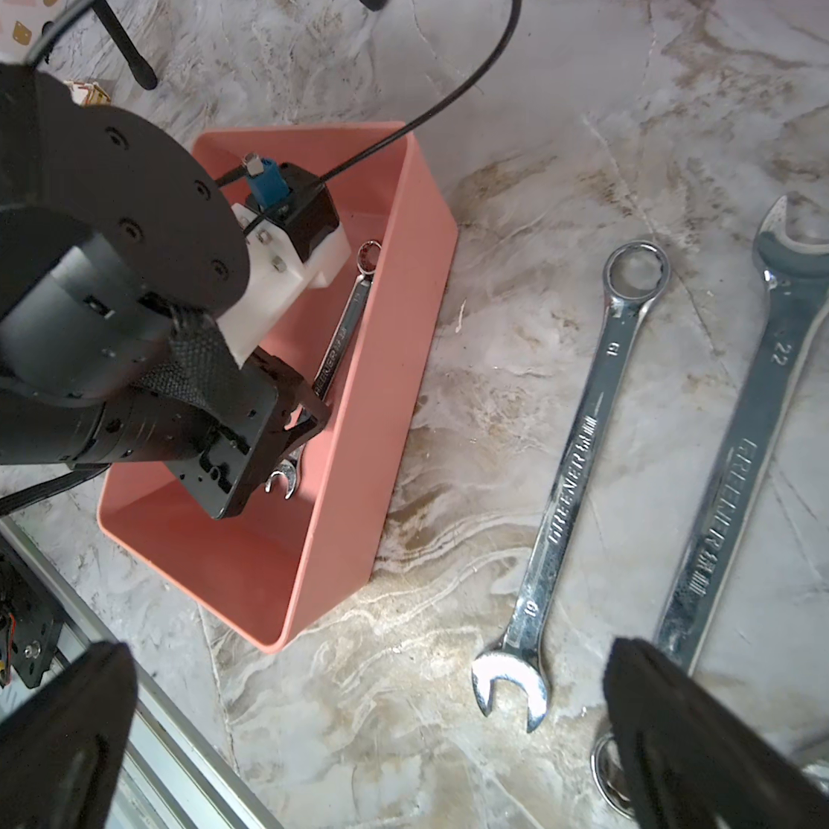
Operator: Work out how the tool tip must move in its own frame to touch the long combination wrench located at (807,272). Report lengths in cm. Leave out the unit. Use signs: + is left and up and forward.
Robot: -17.9, 3.2, 14.3
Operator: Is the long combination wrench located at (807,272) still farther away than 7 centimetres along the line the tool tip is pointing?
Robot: Yes
